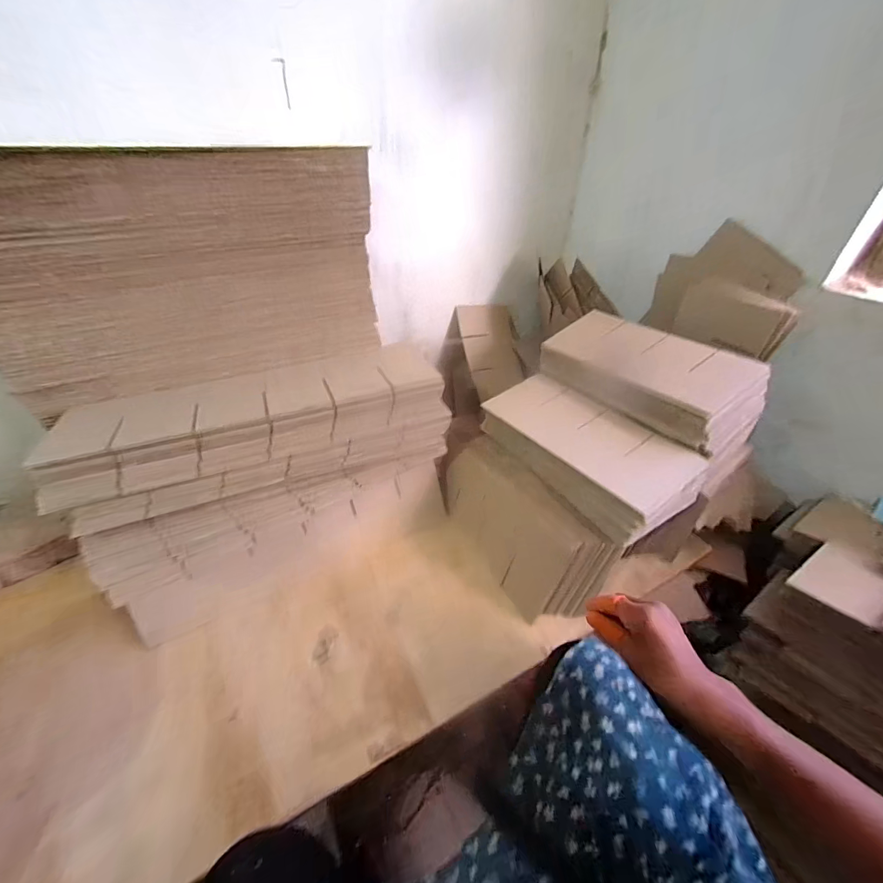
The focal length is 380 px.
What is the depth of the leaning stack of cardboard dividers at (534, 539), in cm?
70.3
